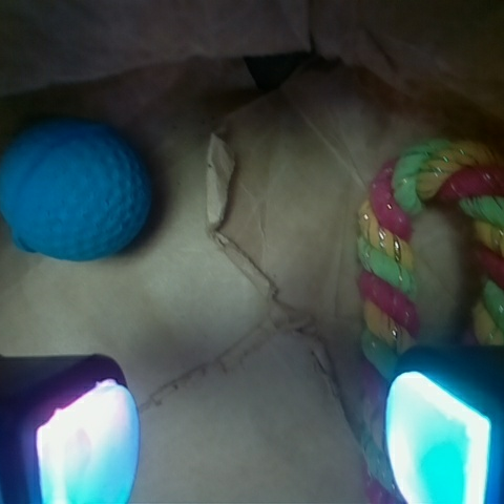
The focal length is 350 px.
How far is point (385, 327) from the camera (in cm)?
10.9
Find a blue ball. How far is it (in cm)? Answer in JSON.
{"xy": [74, 191], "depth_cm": 8.6}
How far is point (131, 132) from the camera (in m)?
0.118
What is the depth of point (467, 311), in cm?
11.6
